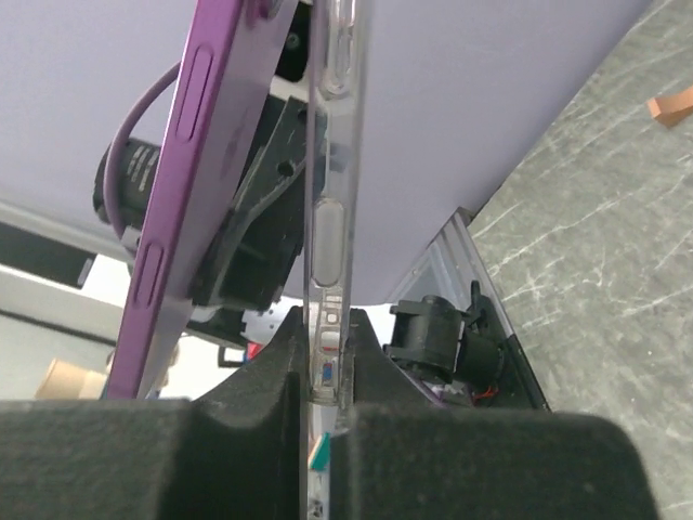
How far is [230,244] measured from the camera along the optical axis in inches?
6.46

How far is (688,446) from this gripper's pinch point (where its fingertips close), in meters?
0.368

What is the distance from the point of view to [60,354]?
292.9cm

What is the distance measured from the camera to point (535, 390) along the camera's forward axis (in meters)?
0.511

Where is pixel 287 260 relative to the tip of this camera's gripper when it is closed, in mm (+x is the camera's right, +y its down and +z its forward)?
(-24, -18, 77)

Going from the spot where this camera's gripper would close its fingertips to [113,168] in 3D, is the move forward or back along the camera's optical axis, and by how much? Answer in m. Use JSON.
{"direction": "forward", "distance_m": 0.130}

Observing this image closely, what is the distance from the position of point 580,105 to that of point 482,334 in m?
0.328

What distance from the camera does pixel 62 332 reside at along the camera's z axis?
9.953 feet

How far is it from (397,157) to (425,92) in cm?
10.5

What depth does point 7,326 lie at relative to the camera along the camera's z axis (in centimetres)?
289.7

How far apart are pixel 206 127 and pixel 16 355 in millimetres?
3408

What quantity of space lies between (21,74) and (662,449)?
0.831m

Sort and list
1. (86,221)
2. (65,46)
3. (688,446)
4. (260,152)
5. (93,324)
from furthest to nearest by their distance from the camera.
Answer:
(93,324) → (86,221) → (65,46) → (688,446) → (260,152)

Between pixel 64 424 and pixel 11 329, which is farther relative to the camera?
pixel 11 329

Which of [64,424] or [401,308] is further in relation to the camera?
[401,308]

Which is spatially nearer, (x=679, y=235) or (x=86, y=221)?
(x=679, y=235)

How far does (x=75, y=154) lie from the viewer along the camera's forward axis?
26.97 inches

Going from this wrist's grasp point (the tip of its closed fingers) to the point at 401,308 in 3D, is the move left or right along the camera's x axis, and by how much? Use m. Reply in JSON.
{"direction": "right", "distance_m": 0.066}

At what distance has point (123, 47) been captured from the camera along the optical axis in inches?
23.84

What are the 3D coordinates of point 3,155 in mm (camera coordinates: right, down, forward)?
(-499, -152, 680)

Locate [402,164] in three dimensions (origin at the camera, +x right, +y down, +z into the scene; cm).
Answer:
(8.7, -14.9, 73.0)

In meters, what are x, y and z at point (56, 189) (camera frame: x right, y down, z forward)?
(-0.443, -0.108, 0.715)

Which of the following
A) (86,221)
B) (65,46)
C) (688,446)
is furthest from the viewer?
(86,221)

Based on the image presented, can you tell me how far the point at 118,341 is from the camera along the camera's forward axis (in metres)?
0.113

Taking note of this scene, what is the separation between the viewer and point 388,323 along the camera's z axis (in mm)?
533

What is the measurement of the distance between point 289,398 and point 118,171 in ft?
0.825

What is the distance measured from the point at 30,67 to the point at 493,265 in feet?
2.221
